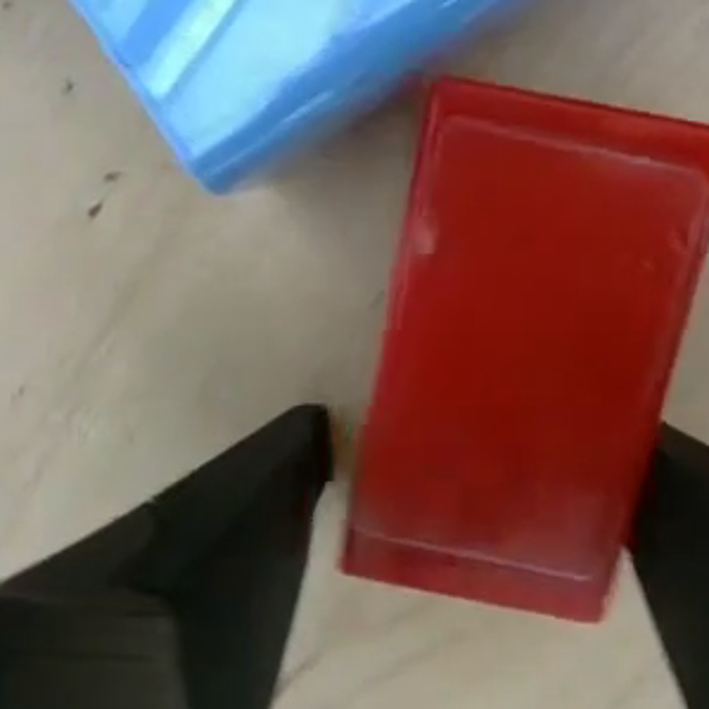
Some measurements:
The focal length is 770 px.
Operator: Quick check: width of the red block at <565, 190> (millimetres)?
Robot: 30
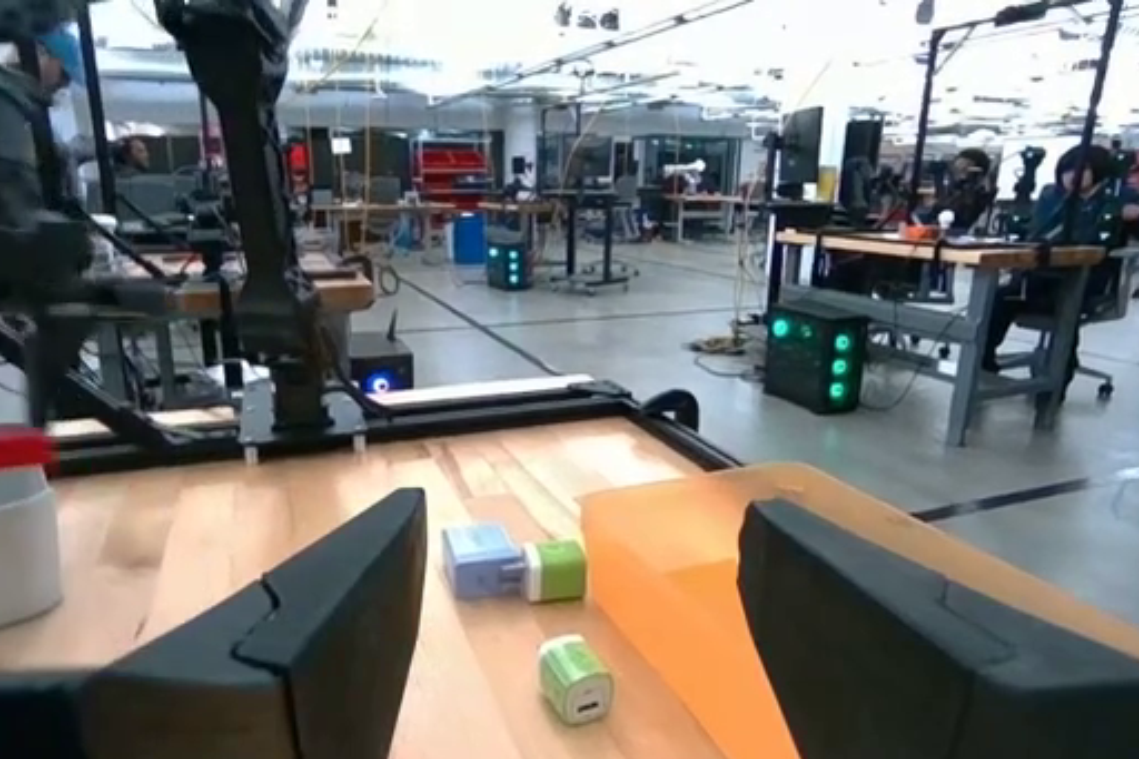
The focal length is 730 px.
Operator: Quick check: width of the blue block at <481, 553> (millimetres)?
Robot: 50
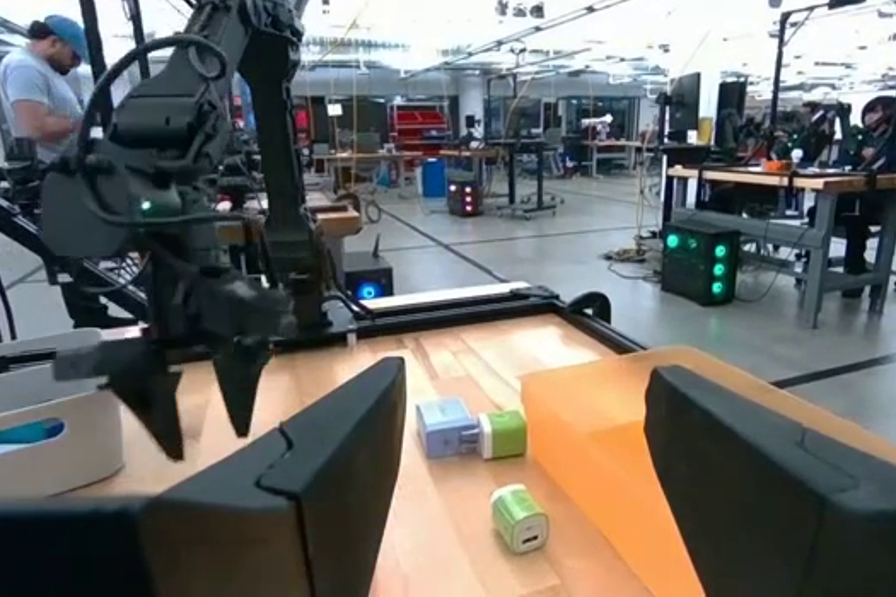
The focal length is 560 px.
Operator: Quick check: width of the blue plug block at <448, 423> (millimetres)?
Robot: 49
